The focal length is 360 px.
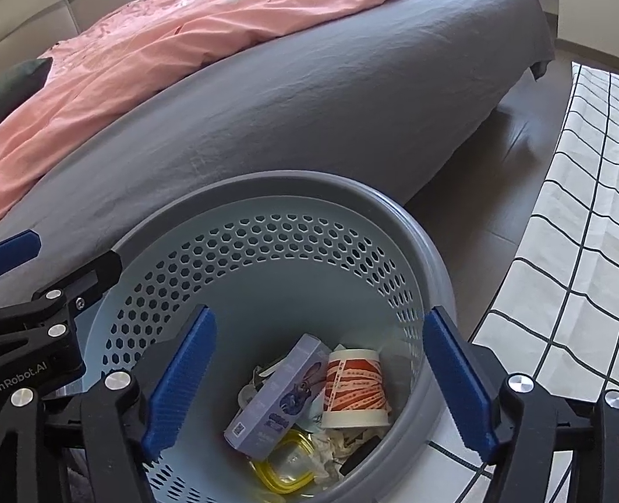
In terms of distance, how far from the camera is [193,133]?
0.343 m

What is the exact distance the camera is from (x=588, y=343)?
149 millimetres

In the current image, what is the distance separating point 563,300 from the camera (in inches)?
6.58

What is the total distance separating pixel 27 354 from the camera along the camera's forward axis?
0.088 meters

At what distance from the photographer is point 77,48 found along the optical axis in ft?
4.053

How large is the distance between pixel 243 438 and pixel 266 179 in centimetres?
25.6

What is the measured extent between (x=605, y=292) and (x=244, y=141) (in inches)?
13.49

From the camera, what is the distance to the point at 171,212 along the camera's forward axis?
0.282m

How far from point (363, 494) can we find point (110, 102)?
0.485 meters

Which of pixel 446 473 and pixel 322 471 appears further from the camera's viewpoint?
pixel 322 471

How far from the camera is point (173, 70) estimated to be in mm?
413

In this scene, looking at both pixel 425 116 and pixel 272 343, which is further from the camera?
pixel 425 116

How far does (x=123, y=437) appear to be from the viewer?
0.059 m

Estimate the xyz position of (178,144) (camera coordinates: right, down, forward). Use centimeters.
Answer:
(-13.5, -10.7, 33.6)

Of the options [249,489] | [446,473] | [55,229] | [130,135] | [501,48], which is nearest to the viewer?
[446,473]

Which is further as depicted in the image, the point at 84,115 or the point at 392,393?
the point at 84,115

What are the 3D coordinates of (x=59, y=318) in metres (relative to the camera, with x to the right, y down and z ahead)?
(-0.092, 0.027, 0.107)

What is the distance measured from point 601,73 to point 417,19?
304 mm

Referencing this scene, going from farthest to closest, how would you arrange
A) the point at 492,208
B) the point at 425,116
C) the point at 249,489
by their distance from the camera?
the point at 492,208 > the point at 425,116 > the point at 249,489

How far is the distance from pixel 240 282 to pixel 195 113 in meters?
0.191

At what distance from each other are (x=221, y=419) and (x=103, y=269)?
29.8 centimetres

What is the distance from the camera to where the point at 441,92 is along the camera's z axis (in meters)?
0.518

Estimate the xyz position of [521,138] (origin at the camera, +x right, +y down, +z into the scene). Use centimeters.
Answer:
(67.7, -34.8, 95.5)
